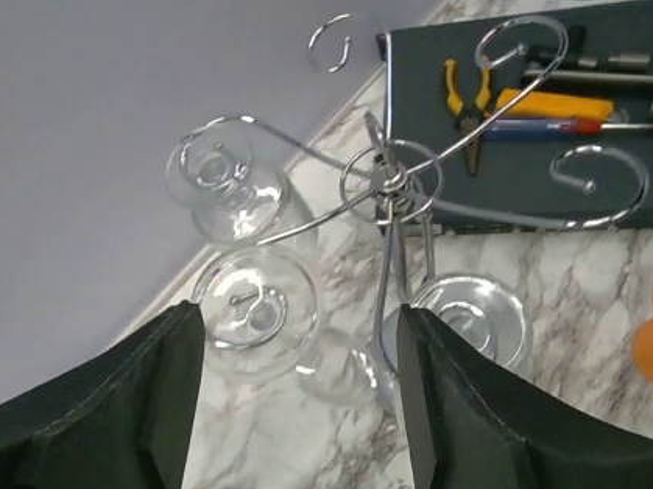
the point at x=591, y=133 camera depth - 25 inches
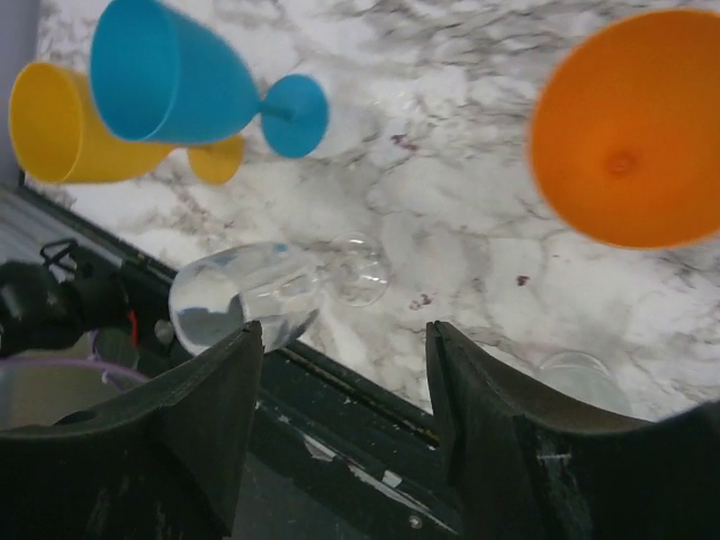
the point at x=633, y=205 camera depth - 8 inches
